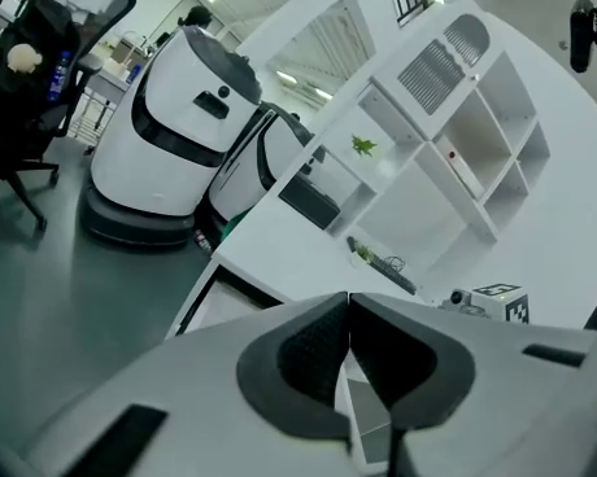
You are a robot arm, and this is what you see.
1. quick q: the point at [341, 110] under 30 centimetres from the cam? Reply YES or NO.
NO
2. So how far away from us is the point at [271, 223] in this picture? Measure in cm. Reply in plain English.
The depth is 48.9 centimetres.
3. I need to know which of the point at [506, 79] and the point at [425, 205] is farther from the camera. Reply in plain English.
It would be the point at [425, 205].
4. depth of the point at [401, 103]
Measure in cm. Reply in plain English.
Approximately 44.5 centimetres.
5. Let me check the distance from the point at [425, 205] to the point at [341, 110]. Measure in cm. Reply in plain English.
About 88.7 centimetres, straight-line.
6. Distance of the point at [414, 316] from the lens? Measure in cm. Reply in plain English.
Approximately 7.5 centimetres.
7. distance camera the point at [200, 75]
Measure in cm. Reply in plain English.
The depth is 58.1 centimetres.
